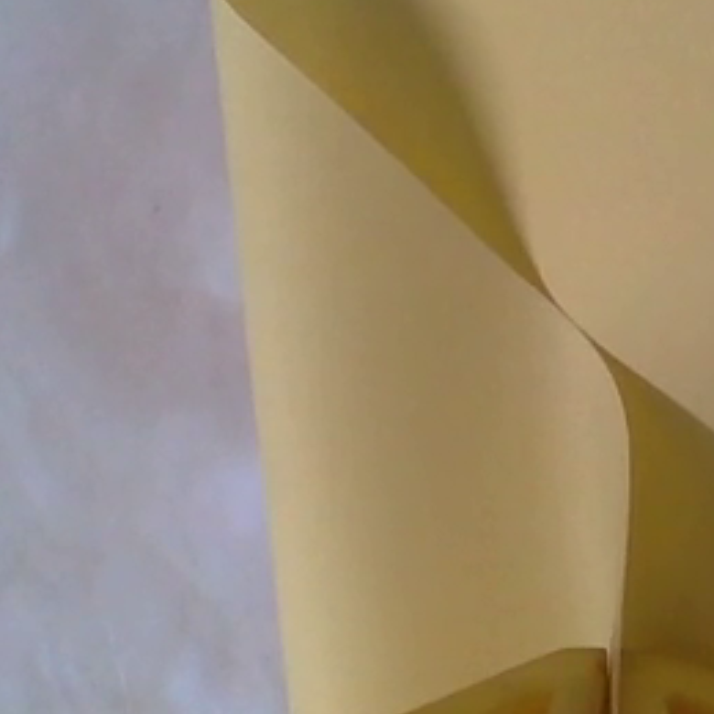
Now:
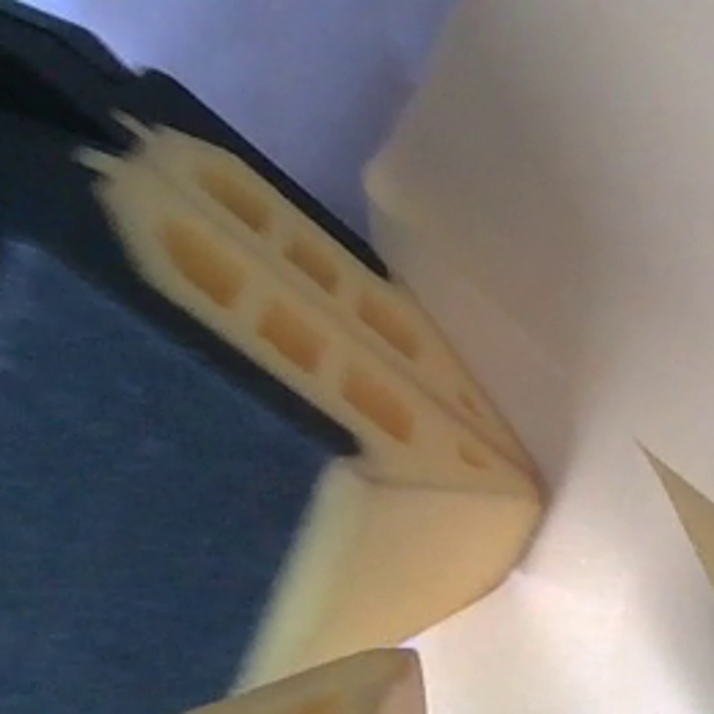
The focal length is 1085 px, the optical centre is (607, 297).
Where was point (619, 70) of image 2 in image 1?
out of view
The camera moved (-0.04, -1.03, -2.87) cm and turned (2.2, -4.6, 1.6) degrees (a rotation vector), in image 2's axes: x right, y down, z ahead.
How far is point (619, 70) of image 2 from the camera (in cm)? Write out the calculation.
Match in image 1: out of view, so can't triangulate
Depth by eye ≈ 13.1 cm
